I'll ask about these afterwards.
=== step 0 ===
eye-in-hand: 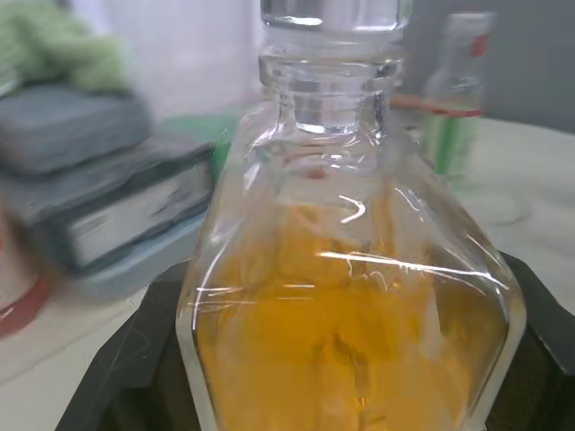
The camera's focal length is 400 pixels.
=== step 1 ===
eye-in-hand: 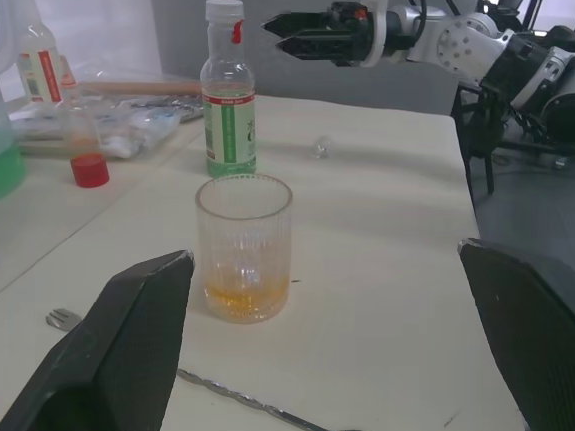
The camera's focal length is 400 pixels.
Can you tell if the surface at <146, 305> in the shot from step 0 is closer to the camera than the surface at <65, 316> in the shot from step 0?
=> Yes
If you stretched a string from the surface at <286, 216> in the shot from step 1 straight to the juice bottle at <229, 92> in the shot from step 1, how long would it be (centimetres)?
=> Roughly 22.2 centimetres
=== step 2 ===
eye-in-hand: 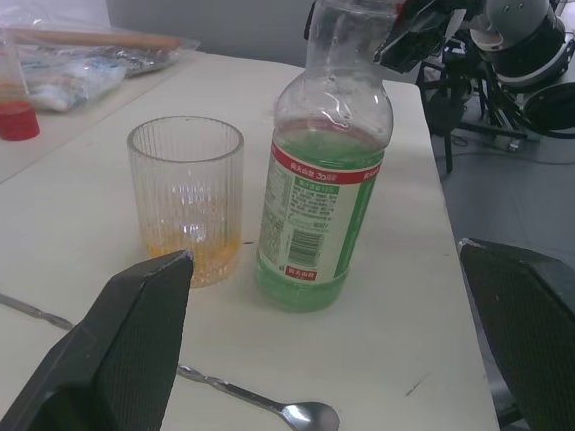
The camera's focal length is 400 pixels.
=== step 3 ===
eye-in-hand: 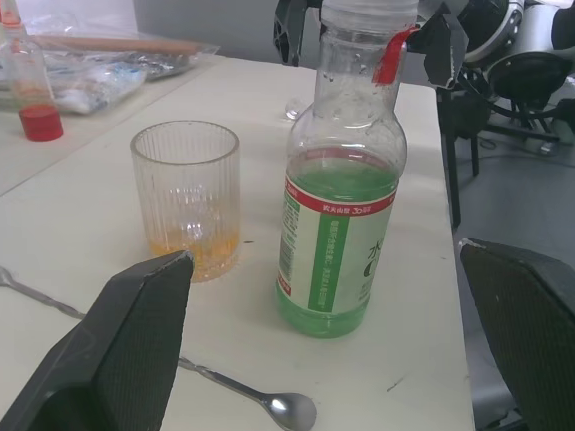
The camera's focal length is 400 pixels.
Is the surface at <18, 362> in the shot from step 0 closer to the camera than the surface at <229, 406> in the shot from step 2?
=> No
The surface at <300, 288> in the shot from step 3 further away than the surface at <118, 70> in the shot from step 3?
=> No
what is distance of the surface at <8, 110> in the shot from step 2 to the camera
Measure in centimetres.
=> Roughly 38.6 centimetres
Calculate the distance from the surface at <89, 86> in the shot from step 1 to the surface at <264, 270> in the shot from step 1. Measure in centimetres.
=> Roughly 60.7 centimetres
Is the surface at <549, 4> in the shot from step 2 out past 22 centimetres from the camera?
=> Yes
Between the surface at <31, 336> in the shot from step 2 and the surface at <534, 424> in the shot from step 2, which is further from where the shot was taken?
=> The surface at <31, 336> in the shot from step 2
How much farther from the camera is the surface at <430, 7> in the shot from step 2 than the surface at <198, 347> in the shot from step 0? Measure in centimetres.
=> 14.2 centimetres
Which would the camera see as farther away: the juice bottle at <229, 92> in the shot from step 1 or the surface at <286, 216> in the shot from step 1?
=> The juice bottle at <229, 92> in the shot from step 1
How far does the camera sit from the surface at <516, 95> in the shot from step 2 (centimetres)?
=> Roughly 35.2 centimetres
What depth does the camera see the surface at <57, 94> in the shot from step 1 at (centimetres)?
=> Roughly 61.6 centimetres
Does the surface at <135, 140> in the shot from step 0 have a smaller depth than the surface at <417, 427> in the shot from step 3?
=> No
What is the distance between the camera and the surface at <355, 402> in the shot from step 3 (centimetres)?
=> Roughly 21.0 centimetres
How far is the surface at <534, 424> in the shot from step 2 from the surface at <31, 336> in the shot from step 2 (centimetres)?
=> Roughly 24.4 centimetres
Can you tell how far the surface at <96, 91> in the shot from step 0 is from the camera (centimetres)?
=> Roughly 32.7 centimetres
